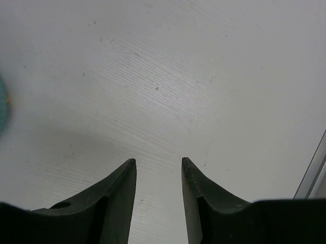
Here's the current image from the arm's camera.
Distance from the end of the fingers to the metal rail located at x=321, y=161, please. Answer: 14 in
